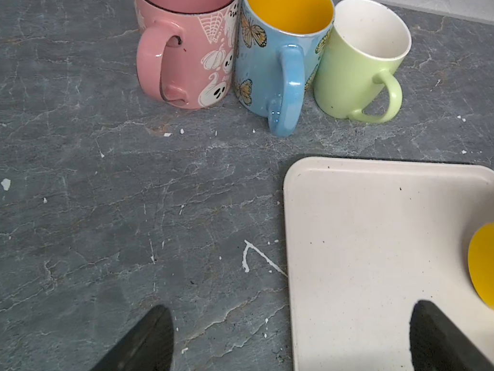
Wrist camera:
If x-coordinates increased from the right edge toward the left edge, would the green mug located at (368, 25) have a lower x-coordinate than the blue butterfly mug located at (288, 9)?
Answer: yes
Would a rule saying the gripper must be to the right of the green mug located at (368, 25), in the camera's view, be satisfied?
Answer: no
